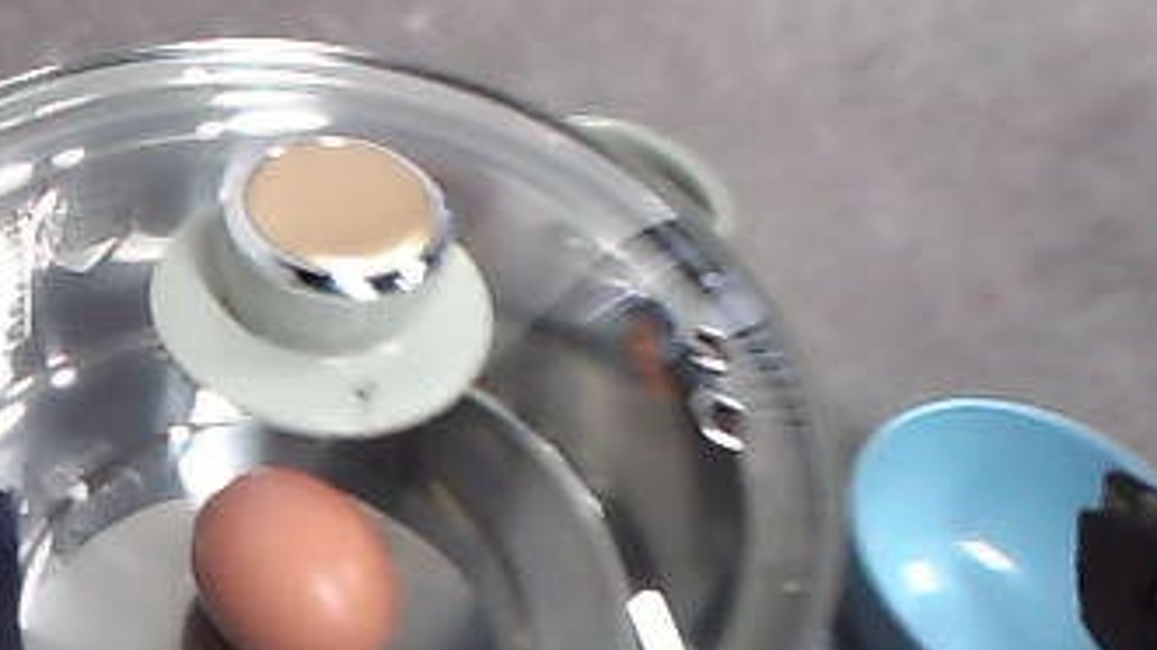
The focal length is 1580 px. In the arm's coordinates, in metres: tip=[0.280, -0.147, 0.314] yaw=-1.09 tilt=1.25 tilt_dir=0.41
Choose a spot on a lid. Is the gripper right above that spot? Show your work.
Lid: pixel (333, 284)
Where the gripper would land: below the image
Offset right in the image ≈ -0.024 m
Offset up in the image ≈ 0.149 m
Image right, in the arm's axes = (cos(yaw), sin(yaw)) = (cos(-1.09), sin(-1.09)) = (0.462, -0.887)
Image up, in the arm's axes = (-sin(yaw), cos(yaw)) = (0.887, 0.462)
Move = offset right × image right + offset up × image up = -0.024 × (0.462, -0.887) + 0.149 × (0.887, 0.462) = (0.121, 0.090) m
Goal = tip + move = (0.280, -0.147) + (0.121, 0.090) = (0.401, -0.057) m
Length of the move = √(0.121² + 0.090²) = 0.151 m
Lined up (within 0.02 m)? 0.151 ≥ 0.02, so no
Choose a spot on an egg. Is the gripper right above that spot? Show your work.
Egg: pixel (295, 567)
Where the gripper would land: below the image
Offset right in the image ≈ -0.025 m
Offset up in the image ≈ 0.158 m
Image right, in the arm's axes = (cos(yaw), sin(yaw)) = (cos(-1.09), sin(-1.09)) = (0.462, -0.887)
Image up, in the arm's axes = (-sin(yaw), cos(yaw)) = (0.887, 0.462)
Move = offset right × image right + offset up × image up = -0.025 × (0.462, -0.887) + 0.158 × (0.887, 0.462) = (0.129, 0.095) m
Goal = tip + move = (0.280, -0.147) + (0.129, 0.095) = (0.409, -0.052) m
Length of the move = √(0.129² + 0.095²) = 0.160 m
Lined up (within 0.02 m)? 0.160 ≥ 0.02, so no
